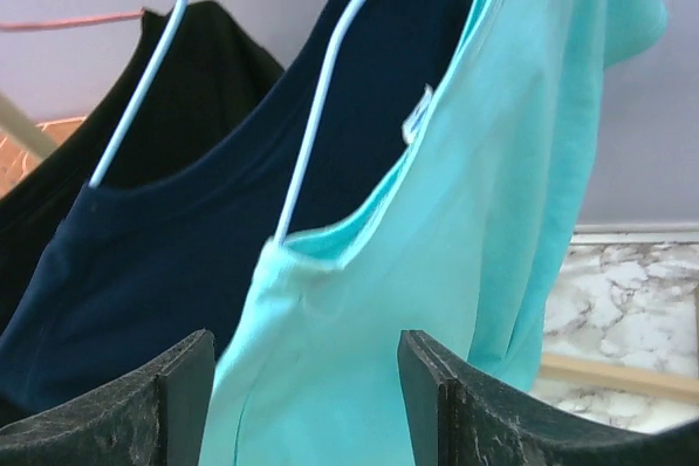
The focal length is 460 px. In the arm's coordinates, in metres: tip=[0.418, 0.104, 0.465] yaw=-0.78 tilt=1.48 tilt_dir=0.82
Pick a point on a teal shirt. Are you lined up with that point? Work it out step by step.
Teal shirt: at (374, 267)
Where the gripper would land if it went straight down: (379, 425)
Error right in the picture ≈ 0.018 m
Error up in the picture ≈ 0.043 m
Picture right, in the arm's axes = (cos(yaw), sin(yaw)) = (cos(-0.78), sin(-0.78)) = (0.711, -0.703)
Picture up, in the arm's axes = (-sin(yaw), cos(yaw)) = (0.703, 0.711)
Move = error right × picture right + error up × picture up = 0.018 × (0.711, -0.703) + 0.043 × (0.703, 0.711) = (0.043, 0.018) m
New position = tip + move = (0.418, 0.104) + (0.043, 0.018) = (0.461, 0.122) m
Length of the move = √(0.043² + 0.018²) = 0.047 m
Lined up (within 0.02 m)? 0.047 ≥ 0.02, so no
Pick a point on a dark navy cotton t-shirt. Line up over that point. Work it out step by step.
Dark navy cotton t-shirt: at (146, 266)
Where the gripper would land if it went straight down: (379, 425)
Error right in the picture ≈ -0.107 m
Error up in the picture ≈ 0.080 m
Picture right, in the arm's axes = (cos(yaw), sin(yaw)) = (cos(-0.78), sin(-0.78)) = (0.711, -0.703)
Picture up, in the arm's axes = (-sin(yaw), cos(yaw)) = (0.703, 0.711)
Move = error right × picture right + error up × picture up = -0.107 × (0.711, -0.703) + 0.080 × (0.703, 0.711) = (-0.020, 0.132) m
New position = tip + move = (0.418, 0.104) + (-0.020, 0.132) = (0.398, 0.236) m
Length of the move = √((-0.020)² + 0.132²) = 0.134 m
Lined up to begin with (within 0.02 m)? 0.134 ≥ 0.02, so no
